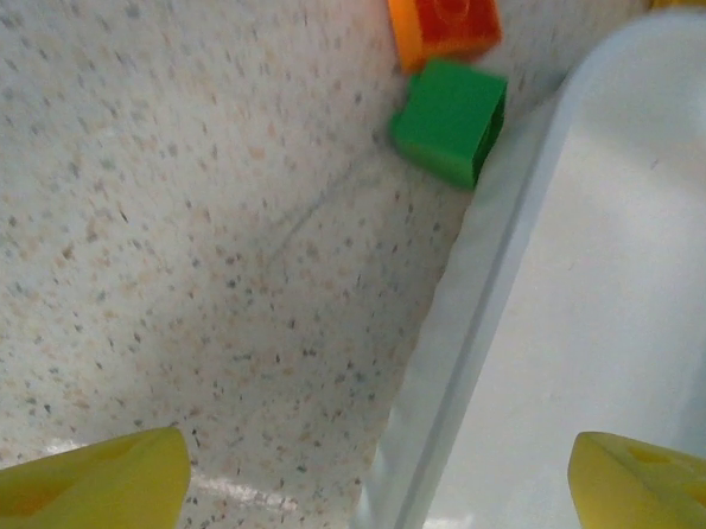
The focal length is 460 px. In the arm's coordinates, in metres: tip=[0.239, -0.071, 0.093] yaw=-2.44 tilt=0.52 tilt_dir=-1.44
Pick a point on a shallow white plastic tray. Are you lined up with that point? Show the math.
Shallow white plastic tray: at (609, 295)
Spot straight below the gripper: (313, 366)
Offset right in the image ≈ 0.132 m
Offset up in the image ≈ 0.025 m
Image right, in the arm's axes = (cos(yaw), sin(yaw)) = (cos(-2.44), sin(-2.44)) = (-0.764, -0.645)
Image up, in the arm's axes = (-sin(yaw), cos(yaw)) = (0.645, -0.764)
Move = offset right × image right + offset up × image up = 0.132 × (-0.764, -0.645) + 0.025 × (0.645, -0.764) = (-0.085, -0.104) m
Goal = tip + move = (0.239, -0.071) + (-0.085, -0.104) = (0.154, -0.175) m
Length of the move = √((-0.085)² + (-0.104)²) = 0.134 m
Lined up (within 0.02 m)? 0.134 ≥ 0.02, so no
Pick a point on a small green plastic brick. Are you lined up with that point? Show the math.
Small green plastic brick: at (450, 121)
Spot straight below the gripper: (313, 366)
Offset right in the image ≈ 0.044 m
Offset up in the image ≈ 0.088 m
Image right, in the arm's axes = (cos(yaw), sin(yaw)) = (cos(-2.44), sin(-2.44)) = (-0.764, -0.645)
Image up, in the arm's axes = (-sin(yaw), cos(yaw)) = (0.645, -0.764)
Move = offset right × image right + offset up × image up = 0.044 × (-0.764, -0.645) + 0.088 × (0.645, -0.764) = (0.023, -0.096) m
Goal = tip + move = (0.239, -0.071) + (0.023, -0.096) = (0.262, -0.167) m
Length of the move = √(0.023² + (-0.096)²) = 0.099 m
Lined up (within 0.02 m)? 0.099 ≥ 0.02, so no
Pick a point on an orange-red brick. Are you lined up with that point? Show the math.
Orange-red brick: at (449, 24)
Spot straight below the gripper: (313, 366)
Offset right in the image ≈ 0.048 m
Offset up in the image ≈ 0.126 m
Image right, in the arm's axes = (cos(yaw), sin(yaw)) = (cos(-2.44), sin(-2.44)) = (-0.764, -0.645)
Image up, in the arm's axes = (-sin(yaw), cos(yaw)) = (0.645, -0.764)
Move = offset right × image right + offset up × image up = 0.048 × (-0.764, -0.645) + 0.126 × (0.645, -0.764) = (0.045, -0.127) m
Goal = tip + move = (0.239, -0.071) + (0.045, -0.127) = (0.284, -0.198) m
Length of the move = √(0.045² + (-0.127)²) = 0.135 m
Lined up (within 0.02 m)? 0.135 ≥ 0.02, so no
